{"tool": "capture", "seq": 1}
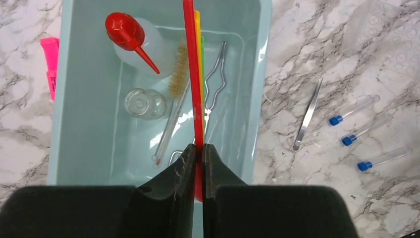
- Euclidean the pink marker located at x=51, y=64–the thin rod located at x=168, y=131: 23 cm
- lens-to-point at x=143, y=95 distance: 27 cm
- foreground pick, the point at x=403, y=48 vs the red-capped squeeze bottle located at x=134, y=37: the red-capped squeeze bottle located at x=134, y=37
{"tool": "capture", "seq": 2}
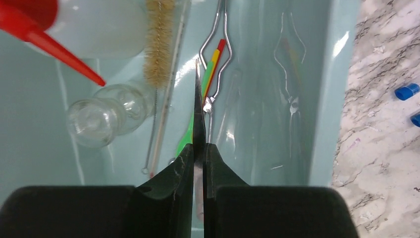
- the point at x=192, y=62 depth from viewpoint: 22 cm
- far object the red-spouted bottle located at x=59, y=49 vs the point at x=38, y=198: the red-spouted bottle located at x=59, y=49
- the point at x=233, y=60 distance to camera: 22 cm
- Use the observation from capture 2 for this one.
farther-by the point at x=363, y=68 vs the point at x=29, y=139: 7 cm
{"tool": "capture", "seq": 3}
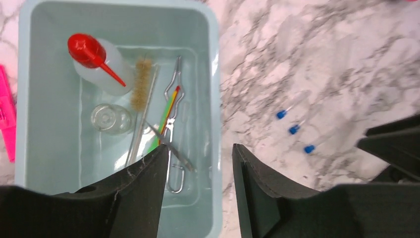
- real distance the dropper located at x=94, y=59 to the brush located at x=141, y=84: 13 cm
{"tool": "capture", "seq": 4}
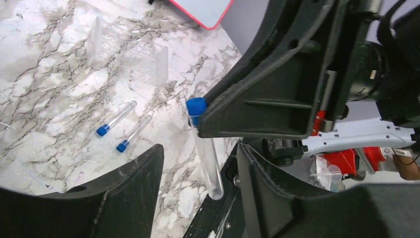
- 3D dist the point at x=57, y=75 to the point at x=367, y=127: 54 cm
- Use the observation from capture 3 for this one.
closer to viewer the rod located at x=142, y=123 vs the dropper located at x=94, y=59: the dropper
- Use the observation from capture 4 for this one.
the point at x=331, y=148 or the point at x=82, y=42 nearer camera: the point at x=82, y=42
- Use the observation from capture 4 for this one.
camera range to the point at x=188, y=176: 41 cm
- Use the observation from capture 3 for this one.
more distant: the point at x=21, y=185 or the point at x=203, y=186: the point at x=203, y=186
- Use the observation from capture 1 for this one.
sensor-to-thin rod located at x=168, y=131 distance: 36 cm
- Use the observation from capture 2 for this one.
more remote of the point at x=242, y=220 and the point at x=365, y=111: the point at x=365, y=111
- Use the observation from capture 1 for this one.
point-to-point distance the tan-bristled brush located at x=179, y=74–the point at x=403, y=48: 36 cm
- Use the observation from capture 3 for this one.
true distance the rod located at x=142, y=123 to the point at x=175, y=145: 7 cm
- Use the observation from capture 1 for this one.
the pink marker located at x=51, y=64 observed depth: 36 cm
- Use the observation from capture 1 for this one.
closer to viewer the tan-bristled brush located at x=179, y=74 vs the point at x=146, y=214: the point at x=146, y=214
